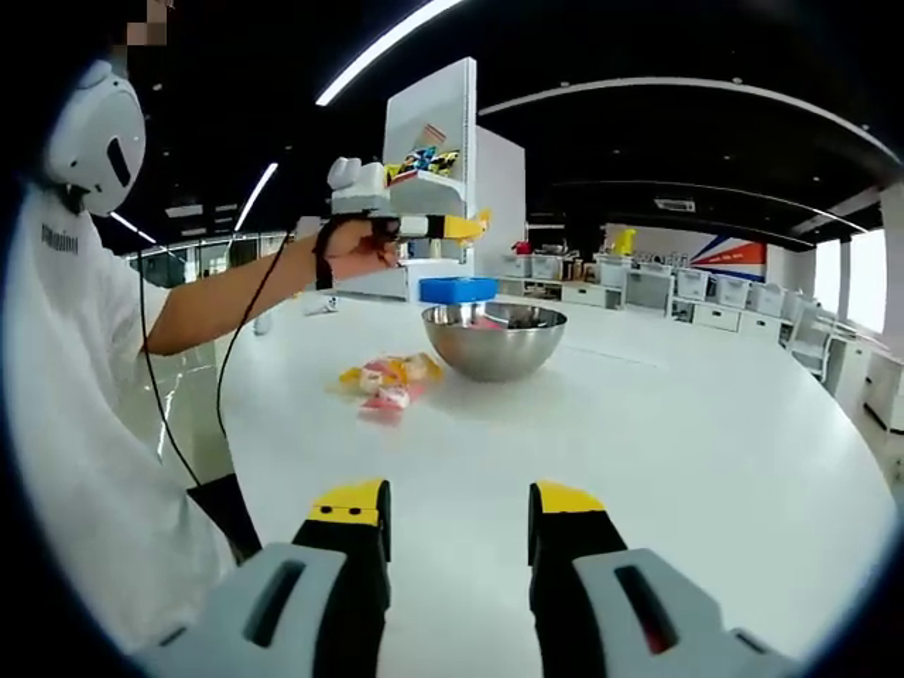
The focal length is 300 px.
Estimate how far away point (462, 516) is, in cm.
17.8
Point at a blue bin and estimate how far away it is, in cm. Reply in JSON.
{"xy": [438, 290], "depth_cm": 110.1}
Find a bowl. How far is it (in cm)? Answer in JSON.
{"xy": [488, 339], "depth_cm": 32.4}
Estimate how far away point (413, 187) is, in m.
1.165
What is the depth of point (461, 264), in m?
1.340
